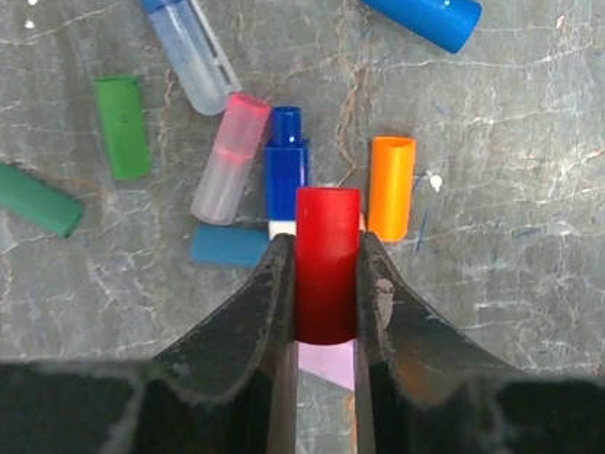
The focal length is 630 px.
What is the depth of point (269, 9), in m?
0.182
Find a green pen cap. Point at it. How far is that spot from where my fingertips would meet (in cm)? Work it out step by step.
Where the fingertips would meet: pixel (327, 246), depth ≈ 14.9 cm
Green pen cap: pixel (118, 93), depth ≈ 18.3 cm
Forward = object depth − fingertip depth = 18.3 − 14.9 = 3.4 cm
Right of the fingertips ≈ -6.1 cm
Down from the fingertips ≈ -4.0 cm
Total distance = √(forward² + right² + down²) = √(3.4² + (-6.1)² + (-4.0)²) = 8.0 cm
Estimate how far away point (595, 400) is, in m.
0.034
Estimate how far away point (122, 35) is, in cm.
18.6
